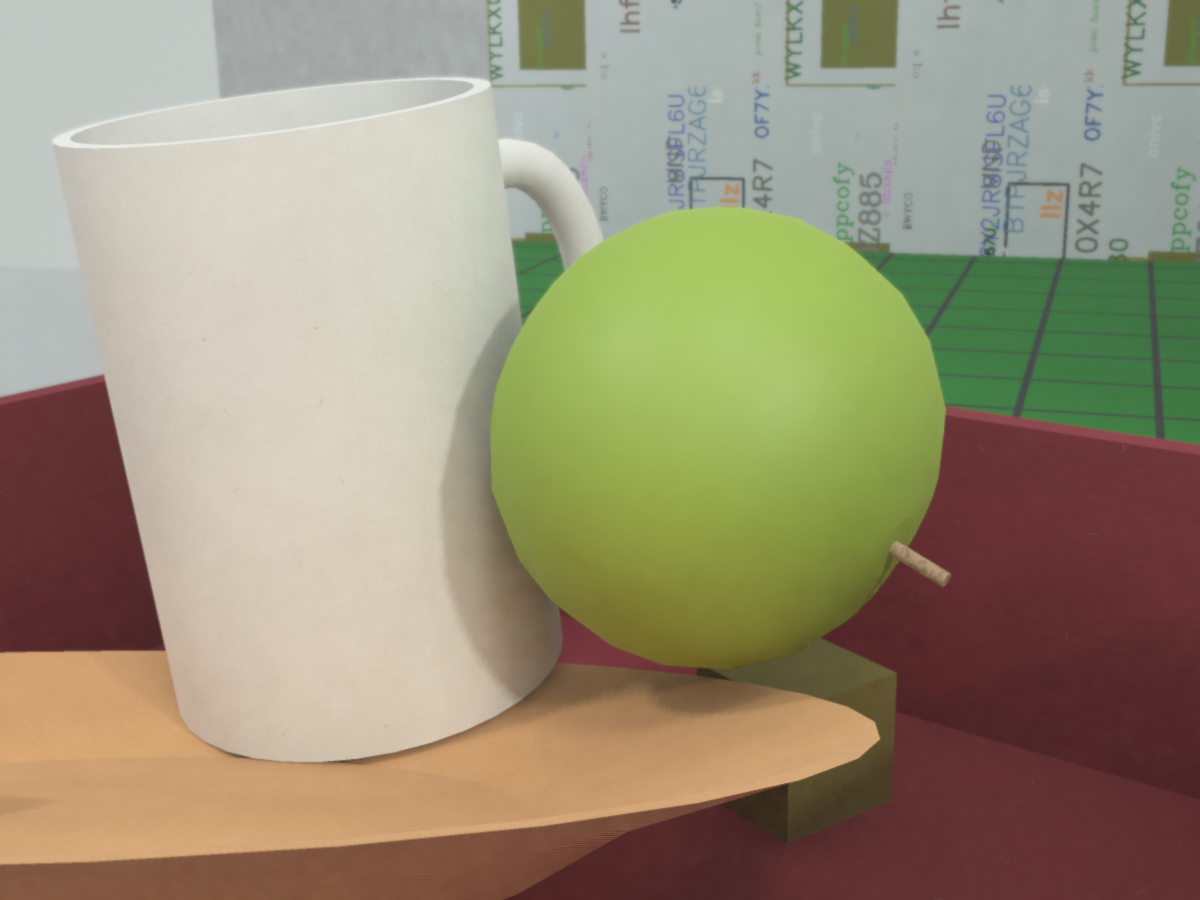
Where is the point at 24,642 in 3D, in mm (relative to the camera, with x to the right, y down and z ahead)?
(-137, 46, 365)

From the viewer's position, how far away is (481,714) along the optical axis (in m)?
0.280

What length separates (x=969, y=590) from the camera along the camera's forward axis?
0.333m

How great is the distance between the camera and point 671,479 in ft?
0.746

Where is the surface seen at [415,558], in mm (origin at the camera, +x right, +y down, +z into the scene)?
(-32, 19, 265)

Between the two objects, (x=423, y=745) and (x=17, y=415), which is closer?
(x=423, y=745)

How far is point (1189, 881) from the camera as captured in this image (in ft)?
0.927

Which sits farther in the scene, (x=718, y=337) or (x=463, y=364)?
(x=463, y=364)

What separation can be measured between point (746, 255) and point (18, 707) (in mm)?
164

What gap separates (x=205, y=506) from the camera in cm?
26.1

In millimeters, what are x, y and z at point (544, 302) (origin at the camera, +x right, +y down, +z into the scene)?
(-9, -24, 252)

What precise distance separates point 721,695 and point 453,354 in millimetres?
75

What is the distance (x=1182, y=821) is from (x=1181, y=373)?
1.371 feet

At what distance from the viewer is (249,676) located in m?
0.271

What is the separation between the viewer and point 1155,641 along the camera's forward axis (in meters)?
0.309

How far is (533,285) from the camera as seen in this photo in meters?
0.930

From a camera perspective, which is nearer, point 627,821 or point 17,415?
point 627,821

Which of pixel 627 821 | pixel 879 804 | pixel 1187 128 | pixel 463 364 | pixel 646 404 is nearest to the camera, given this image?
pixel 627 821

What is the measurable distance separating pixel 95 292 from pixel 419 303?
2.22 inches

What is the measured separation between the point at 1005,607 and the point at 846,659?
0.136 ft

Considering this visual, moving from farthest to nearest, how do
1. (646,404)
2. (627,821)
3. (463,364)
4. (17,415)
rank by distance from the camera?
(17,415) > (463,364) > (646,404) > (627,821)

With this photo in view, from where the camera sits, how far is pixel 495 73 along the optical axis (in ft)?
3.558

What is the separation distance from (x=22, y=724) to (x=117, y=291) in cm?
8.8
